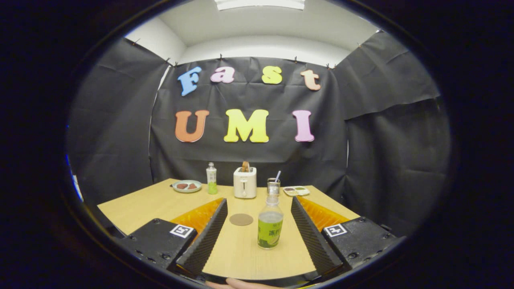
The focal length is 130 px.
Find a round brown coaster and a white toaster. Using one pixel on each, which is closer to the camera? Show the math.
Round brown coaster: pixel (241, 219), depth ≈ 41.6 cm
White toaster: pixel (245, 182), depth ≈ 64.2 cm
Compare the depths: 41.6 < 64.2
Closer to the camera: round brown coaster
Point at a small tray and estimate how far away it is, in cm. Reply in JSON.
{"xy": [296, 190], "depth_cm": 73.5}
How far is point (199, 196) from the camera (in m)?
0.599
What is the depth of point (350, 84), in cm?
79.5
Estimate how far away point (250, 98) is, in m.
0.984
